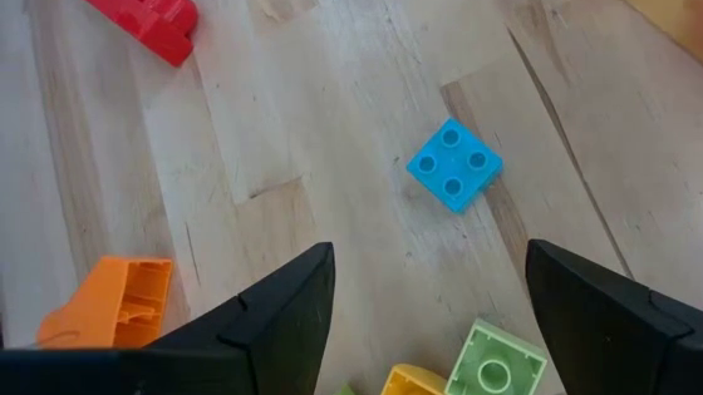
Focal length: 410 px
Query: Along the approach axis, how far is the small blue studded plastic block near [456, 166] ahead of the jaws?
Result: 8.1 cm.
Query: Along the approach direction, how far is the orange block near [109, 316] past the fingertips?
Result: 7.7 cm.
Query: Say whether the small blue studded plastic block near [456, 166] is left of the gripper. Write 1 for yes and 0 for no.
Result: 0
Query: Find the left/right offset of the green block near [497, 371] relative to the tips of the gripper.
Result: Right: 3.0 cm.
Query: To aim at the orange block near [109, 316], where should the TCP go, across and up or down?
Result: Left: 16.0 cm, down: 7.6 cm.
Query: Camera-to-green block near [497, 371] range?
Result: 16.8 cm.
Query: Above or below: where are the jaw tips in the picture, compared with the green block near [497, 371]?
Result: Above.
